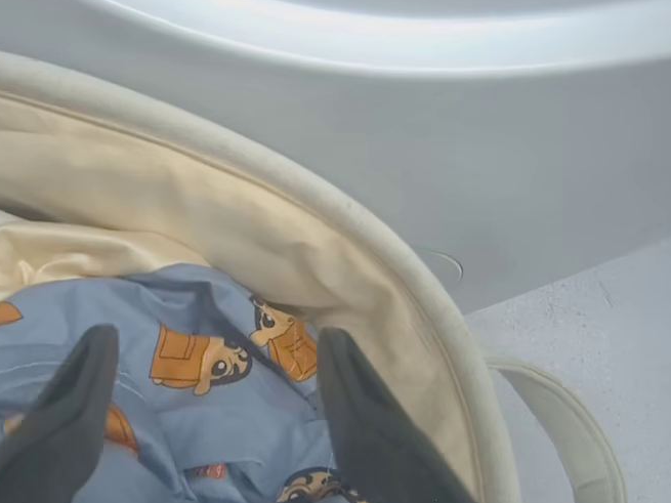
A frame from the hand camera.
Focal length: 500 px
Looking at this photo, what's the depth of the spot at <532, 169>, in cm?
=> 25.6 cm.
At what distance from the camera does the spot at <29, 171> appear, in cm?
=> 19.1 cm.
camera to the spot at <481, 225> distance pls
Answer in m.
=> 0.305 m.
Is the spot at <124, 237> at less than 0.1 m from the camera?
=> No.
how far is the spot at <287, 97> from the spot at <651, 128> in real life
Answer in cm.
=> 14.8 cm.
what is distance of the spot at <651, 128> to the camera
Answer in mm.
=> 232 mm.
